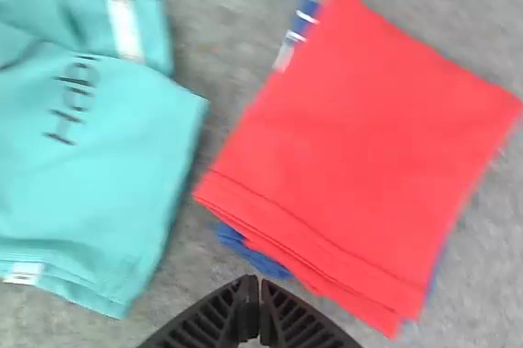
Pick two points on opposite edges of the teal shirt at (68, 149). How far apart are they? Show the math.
True span ≈ 12.6 cm
Edge pixels: (33, 261), (98, 55)
Apparent span = √((98 - 33)² + (261 - 55)²) = 216 px
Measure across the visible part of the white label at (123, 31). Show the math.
True span ≈ 1.4 cm
Edge pixels: (113, 33), (137, 29)
Apparent span = √((137 - 113)² + (33 - 29)²) = 24 px
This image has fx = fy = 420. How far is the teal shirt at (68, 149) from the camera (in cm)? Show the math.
Depth = focal length × true span / apparent span = 420 × 12.6 / 216 = 24.5 cm
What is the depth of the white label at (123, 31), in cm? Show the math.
Depth = focal length × true span / apparent span = 420 × 1.4 / 24 = 24.5 cm
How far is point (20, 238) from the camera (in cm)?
24.6
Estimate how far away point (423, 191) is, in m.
0.240
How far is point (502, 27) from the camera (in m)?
0.304
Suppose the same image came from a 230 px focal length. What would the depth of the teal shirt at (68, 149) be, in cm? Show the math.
Depth = focal length × true span / apparent span = 230 × 12.6 / 216 = 13.4 cm
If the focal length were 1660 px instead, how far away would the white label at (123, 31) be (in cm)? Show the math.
Depth = focal length × true span / apparent span = 1660 × 1.4 / 24 = 96.8 cm
